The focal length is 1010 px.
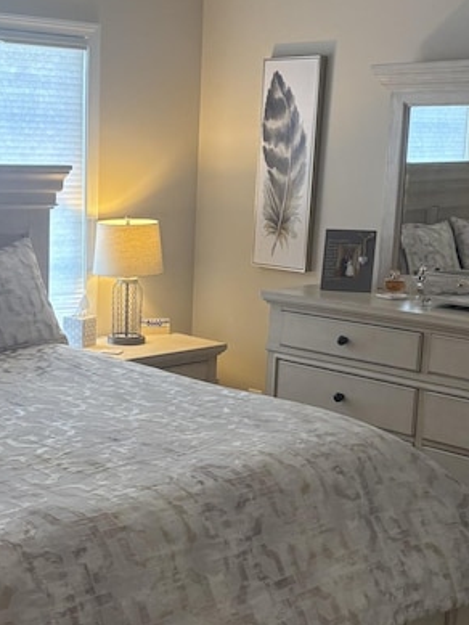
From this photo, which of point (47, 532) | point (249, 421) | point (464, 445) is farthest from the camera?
point (464, 445)

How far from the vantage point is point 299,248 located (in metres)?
4.50

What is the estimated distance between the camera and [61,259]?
4.43 metres

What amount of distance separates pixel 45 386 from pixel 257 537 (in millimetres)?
1084

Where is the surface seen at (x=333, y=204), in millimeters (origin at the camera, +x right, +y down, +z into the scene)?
(416, -456, 4410)

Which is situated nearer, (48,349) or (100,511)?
(100,511)

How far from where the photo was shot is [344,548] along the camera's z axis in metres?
2.39

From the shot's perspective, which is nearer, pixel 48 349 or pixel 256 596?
pixel 256 596

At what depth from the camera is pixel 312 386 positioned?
3.92m

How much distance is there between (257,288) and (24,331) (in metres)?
1.45

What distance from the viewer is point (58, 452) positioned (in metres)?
2.39

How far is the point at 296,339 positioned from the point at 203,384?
88 cm

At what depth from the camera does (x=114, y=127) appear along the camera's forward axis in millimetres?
4522

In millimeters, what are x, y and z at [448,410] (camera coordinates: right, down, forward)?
(720, 334, 3489)

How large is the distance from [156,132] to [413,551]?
2729 mm

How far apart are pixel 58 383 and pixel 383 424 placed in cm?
124

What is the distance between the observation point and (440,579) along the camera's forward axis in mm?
2566

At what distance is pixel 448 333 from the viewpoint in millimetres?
3470

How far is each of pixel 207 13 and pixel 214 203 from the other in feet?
2.85

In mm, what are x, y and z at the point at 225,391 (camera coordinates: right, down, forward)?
(-28, 240, 3070)

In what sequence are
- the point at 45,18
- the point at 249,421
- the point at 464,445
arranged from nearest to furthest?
the point at 249,421 → the point at 464,445 → the point at 45,18

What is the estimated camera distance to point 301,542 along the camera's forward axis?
2.31m

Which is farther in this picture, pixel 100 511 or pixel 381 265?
pixel 381 265
